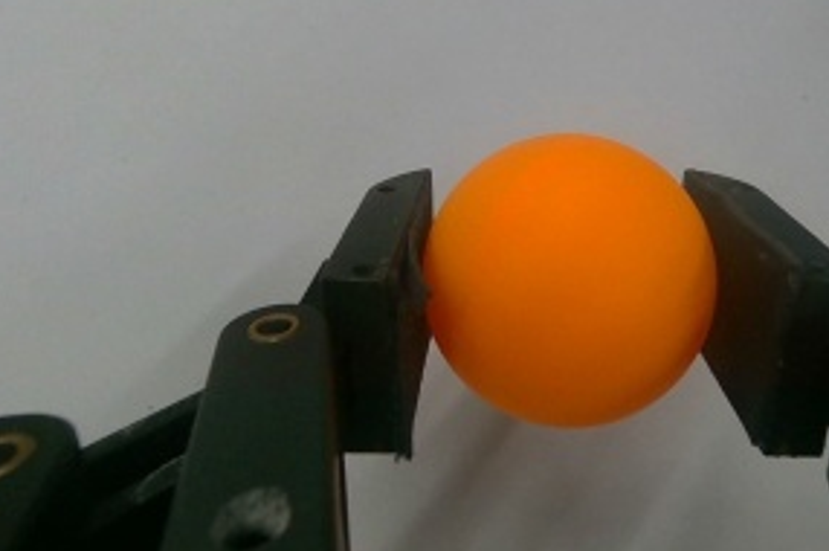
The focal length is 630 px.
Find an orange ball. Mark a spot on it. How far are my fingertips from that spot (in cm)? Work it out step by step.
Where the fingertips would meet: at (549, 226), depth ≈ 11.2 cm
Orange ball: at (566, 250), depth ≈ 8.2 cm
Ahead = object depth - fingertip depth = 8.2 - 11.2 = -3.0 cm
Right of the fingertips ≈ 0.0 cm
Down from the fingertips ≈ 0.3 cm
Distance = sqrt(ahead^2 + right^2 + down^2) = sqrt((-3.0)^2 + 0.0^2 + 0.3^2) = 3.0 cm
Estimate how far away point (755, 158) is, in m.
0.160
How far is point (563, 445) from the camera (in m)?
0.123
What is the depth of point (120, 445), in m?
0.065
